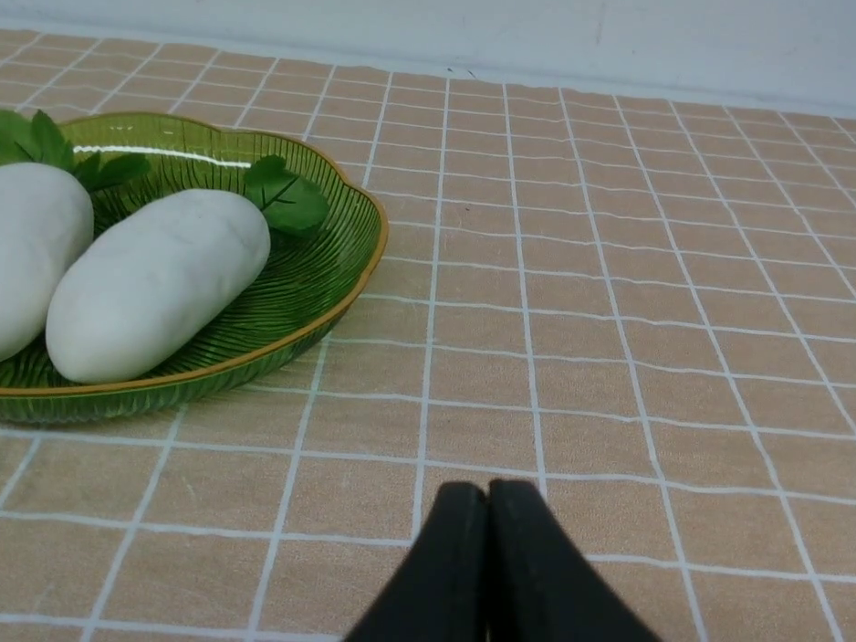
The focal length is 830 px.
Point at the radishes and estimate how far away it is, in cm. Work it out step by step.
Position in the image: (86, 267)
Edge pixels: (131, 214), (217, 315)
Size in pixels = sqrt((217 - 131)^2 + (315 - 214)^2) = 133 px
True size: about 5.7 cm
Distance = focal length * true size / size in pixels = 830 * 5.7 / 133 = 35.6 cm
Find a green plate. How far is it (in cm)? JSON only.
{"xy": [297, 286], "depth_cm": 40.7}
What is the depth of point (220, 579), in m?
0.28
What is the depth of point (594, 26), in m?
0.72
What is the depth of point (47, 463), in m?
0.31
